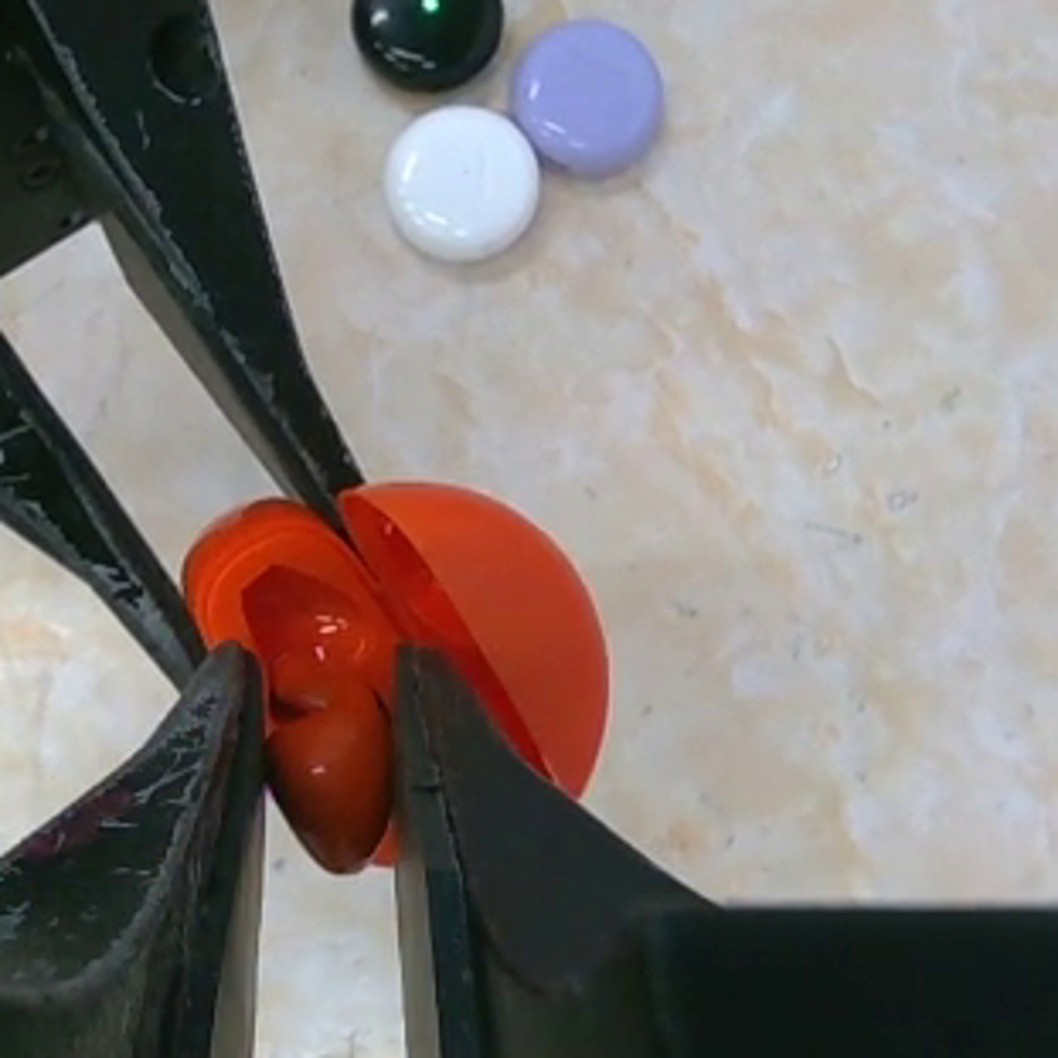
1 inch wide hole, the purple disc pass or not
no
